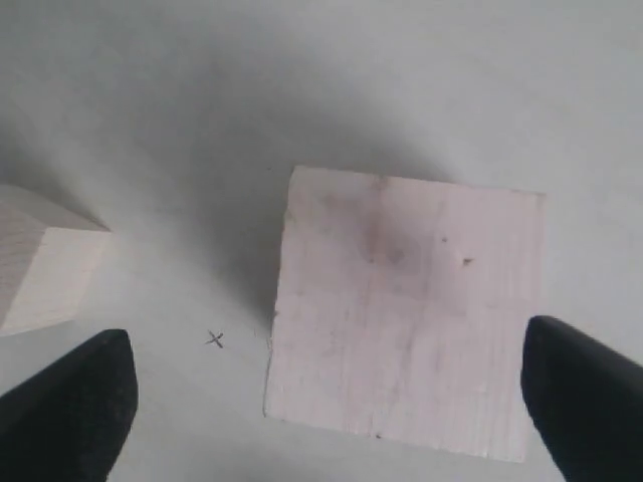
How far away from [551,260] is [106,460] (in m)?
0.188

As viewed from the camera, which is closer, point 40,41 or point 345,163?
point 345,163

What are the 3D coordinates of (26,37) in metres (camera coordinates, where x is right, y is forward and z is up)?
(-0.149, 0.253, 0.094)

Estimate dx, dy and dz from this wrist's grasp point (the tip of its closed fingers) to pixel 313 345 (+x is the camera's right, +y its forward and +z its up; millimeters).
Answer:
(-3, 26, -3)

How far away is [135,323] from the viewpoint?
0.781 feet

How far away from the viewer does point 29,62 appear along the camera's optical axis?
0.252 metres

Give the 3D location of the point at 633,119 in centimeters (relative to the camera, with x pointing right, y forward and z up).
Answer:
(13.7, 21.9, 4.5)

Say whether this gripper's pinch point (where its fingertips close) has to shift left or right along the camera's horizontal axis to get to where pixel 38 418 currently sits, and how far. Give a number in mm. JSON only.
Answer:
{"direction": "left", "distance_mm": 49}

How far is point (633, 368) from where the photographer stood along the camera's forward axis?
0.091 metres

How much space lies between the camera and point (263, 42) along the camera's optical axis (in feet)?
0.786

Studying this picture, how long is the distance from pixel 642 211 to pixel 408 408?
0.148m

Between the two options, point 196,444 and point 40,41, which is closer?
point 196,444

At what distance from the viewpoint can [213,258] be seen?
23.6 centimetres

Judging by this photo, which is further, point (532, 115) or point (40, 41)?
point (40, 41)

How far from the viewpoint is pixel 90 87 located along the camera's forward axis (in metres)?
0.248

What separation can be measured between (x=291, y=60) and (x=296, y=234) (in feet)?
0.389

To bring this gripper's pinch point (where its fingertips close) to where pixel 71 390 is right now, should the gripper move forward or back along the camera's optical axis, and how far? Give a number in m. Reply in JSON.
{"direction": "back", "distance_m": 0.026}

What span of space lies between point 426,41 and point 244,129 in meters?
0.094

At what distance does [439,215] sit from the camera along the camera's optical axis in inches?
5.77

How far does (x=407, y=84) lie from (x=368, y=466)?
17.4 centimetres

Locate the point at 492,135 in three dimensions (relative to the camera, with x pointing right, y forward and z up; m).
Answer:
(0.078, 0.226, 0.040)

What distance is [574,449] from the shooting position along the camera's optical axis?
10.0 cm

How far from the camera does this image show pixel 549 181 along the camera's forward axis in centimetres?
22.2

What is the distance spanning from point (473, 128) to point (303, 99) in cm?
8.0

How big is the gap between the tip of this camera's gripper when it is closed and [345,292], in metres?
0.030
